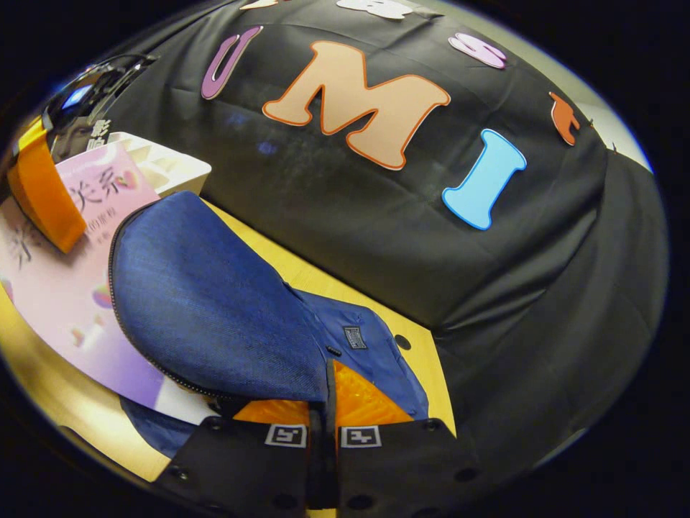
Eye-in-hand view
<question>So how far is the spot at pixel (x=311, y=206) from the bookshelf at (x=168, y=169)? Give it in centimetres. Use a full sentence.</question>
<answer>The straight-line distance between the spot at pixel (x=311, y=206) and the bookshelf at (x=168, y=169) is 35.7 cm.</answer>
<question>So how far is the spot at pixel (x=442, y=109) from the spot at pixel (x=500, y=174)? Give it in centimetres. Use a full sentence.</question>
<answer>The straight-line distance between the spot at pixel (x=442, y=109) and the spot at pixel (x=500, y=174) is 23.3 cm.</answer>
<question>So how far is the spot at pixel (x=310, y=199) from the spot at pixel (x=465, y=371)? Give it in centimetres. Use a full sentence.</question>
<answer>The straight-line distance between the spot at pixel (x=310, y=199) and the spot at pixel (x=465, y=371) is 93.0 cm.</answer>
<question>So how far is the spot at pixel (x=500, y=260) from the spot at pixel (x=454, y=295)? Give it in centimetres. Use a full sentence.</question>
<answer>The straight-line distance between the spot at pixel (x=500, y=260) and the spot at pixel (x=454, y=295) is 18.5 cm.</answer>
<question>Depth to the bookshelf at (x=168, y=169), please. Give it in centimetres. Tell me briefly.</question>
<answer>The bookshelf at (x=168, y=169) sits 26.0 cm from the camera.</answer>
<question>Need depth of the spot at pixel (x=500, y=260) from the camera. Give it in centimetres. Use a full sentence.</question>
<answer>The spot at pixel (x=500, y=260) appears at a camera distance of 55.8 cm.</answer>
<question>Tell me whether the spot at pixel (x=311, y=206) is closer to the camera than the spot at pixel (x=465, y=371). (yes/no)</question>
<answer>Yes.</answer>
